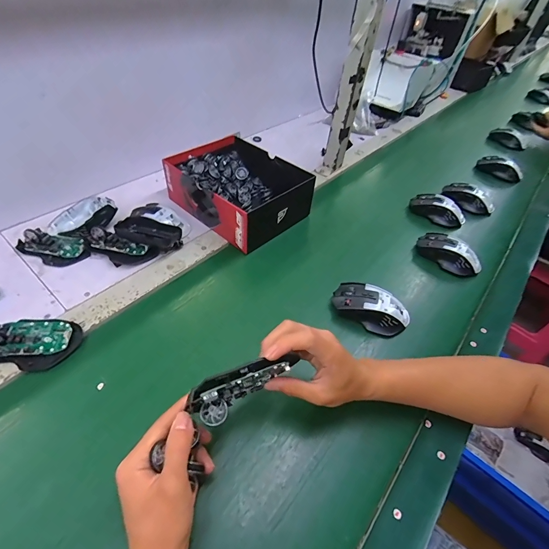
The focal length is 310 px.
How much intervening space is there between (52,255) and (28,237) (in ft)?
0.159

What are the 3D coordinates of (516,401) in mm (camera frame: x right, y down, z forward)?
(270, 142, 349)

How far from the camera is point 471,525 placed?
925mm

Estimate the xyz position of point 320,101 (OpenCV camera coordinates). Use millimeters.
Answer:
(134, -511, 920)

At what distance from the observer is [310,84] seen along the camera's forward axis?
2.887 feet

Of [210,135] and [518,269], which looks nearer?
[518,269]

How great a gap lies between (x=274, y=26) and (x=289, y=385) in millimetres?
851

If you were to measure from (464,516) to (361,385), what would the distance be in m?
0.973

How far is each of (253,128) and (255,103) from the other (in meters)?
0.087

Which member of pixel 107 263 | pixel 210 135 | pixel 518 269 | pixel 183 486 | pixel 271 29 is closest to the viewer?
pixel 183 486

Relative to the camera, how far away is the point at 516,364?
1.244 feet

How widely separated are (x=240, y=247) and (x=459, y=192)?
530mm

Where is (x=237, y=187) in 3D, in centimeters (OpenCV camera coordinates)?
(-8.0, -18.8, 67.0)

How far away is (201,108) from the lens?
0.969m

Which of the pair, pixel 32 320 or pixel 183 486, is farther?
pixel 32 320

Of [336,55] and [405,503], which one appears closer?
[405,503]

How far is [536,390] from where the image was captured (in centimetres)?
34.6

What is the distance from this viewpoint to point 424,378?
1.203 ft

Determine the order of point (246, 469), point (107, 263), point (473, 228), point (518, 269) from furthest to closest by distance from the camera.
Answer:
point (473, 228) > point (518, 269) > point (107, 263) > point (246, 469)

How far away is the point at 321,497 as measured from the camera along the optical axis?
327 mm

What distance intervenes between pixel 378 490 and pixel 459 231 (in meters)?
0.531

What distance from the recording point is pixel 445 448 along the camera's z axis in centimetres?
36.7

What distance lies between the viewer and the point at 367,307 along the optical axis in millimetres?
455
